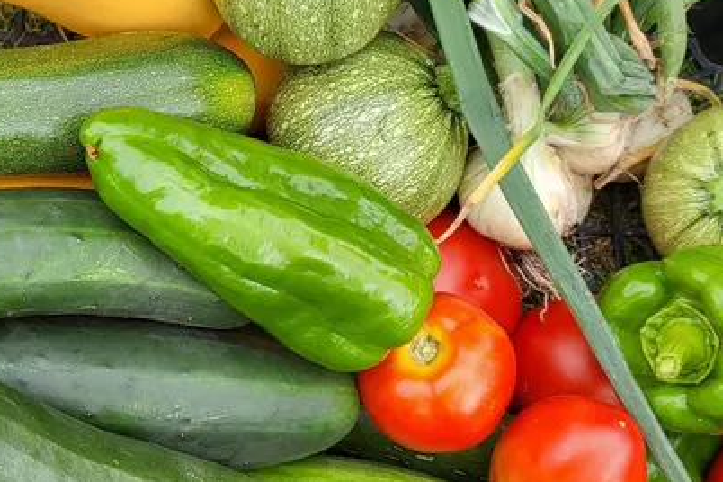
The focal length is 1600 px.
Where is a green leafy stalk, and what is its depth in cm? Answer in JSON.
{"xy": [545, 229], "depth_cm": 64.3}
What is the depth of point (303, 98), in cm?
71.3
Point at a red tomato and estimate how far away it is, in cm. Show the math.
Position in the image: (443, 380)
Opposite edges: (389, 436), (499, 324)
Span in pixels = sqrt((499 - 389)^2 + (436 - 324)^2) = 157 px
Actual span: about 6.8 cm
Distance from the camera = focal length * actual span / span in pixels = 1600 * 6.8 / 157 = 69.3 cm
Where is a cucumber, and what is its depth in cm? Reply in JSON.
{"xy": [13, 259], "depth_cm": 64.7}
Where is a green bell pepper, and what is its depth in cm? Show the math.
Position in the image: (268, 234)
Opposite edges: (81, 126), (423, 317)
Span in pixels = sqrt((423 - 81)^2 + (317 - 126)^2) = 392 px
Actual span: about 16.0 cm
Distance from the camera = focal length * actual span / span in pixels = 1600 * 16.0 / 392 = 65.3 cm
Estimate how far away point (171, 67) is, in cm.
69.0
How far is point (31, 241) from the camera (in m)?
0.65
